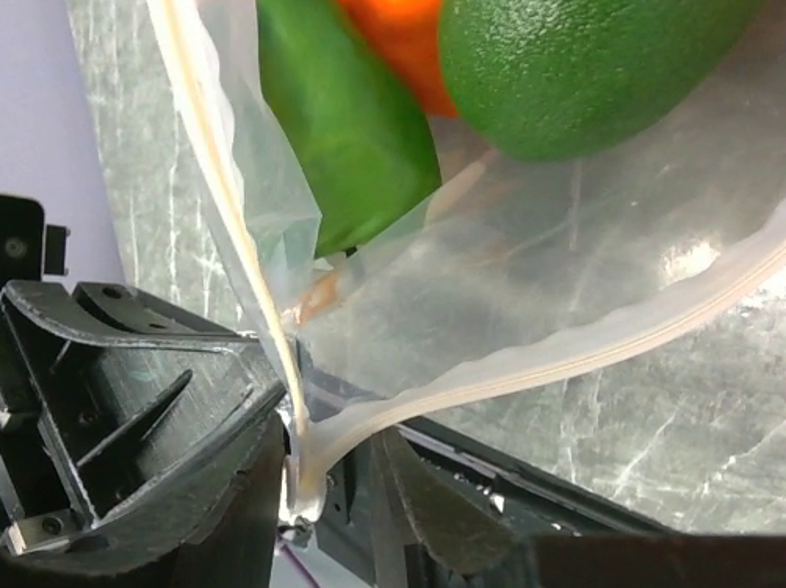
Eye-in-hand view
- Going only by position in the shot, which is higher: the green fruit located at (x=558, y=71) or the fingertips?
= the green fruit located at (x=558, y=71)
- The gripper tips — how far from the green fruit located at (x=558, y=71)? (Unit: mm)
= 95
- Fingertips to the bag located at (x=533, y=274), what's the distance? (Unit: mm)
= 146
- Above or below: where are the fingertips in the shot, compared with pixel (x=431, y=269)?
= below
